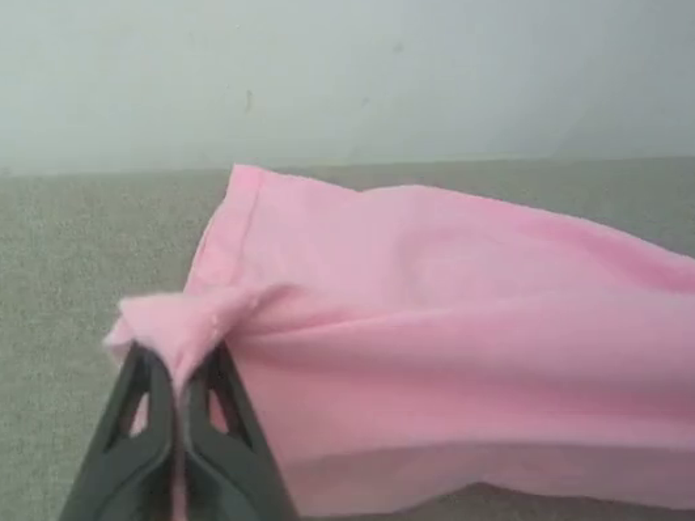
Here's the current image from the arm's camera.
> When you look at this picture and think about how far things are from the camera, which would you say is nearer, the spot at pixel column 87, row 132 or the spot at pixel column 234, row 237?
That would be the spot at pixel column 234, row 237.
> ok so the spot at pixel column 225, row 62 and the spot at pixel column 398, row 96, which one is further away from the camera in this shot
The spot at pixel column 398, row 96, by depth.
> Tell me how far into the scene the spot at pixel column 21, row 258 sits, measured from the camera. No need to be exact.
Roughly 305 mm from the viewpoint.
